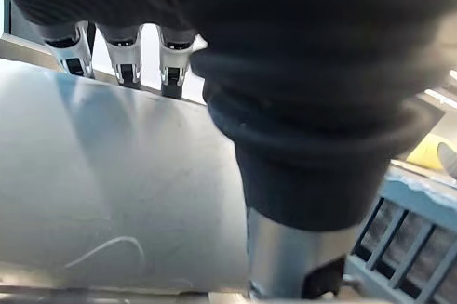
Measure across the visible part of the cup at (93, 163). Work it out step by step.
Actual span ≈ 7.2 cm
Endpoints: (82, 287), (101, 81)
Apparent span = √((101 − 82)² + (287 − 81)²) = 207 px
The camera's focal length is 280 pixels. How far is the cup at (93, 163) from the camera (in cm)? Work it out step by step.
Depth = focal length × actual span / apparent span = 280 × 7.2 / 207 = 9.7 cm
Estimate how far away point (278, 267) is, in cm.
7.1
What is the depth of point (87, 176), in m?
0.10
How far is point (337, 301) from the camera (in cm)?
8.9
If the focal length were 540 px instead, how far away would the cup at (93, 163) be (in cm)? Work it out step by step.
Depth = focal length × actual span / apparent span = 540 × 7.2 / 207 = 18.8 cm
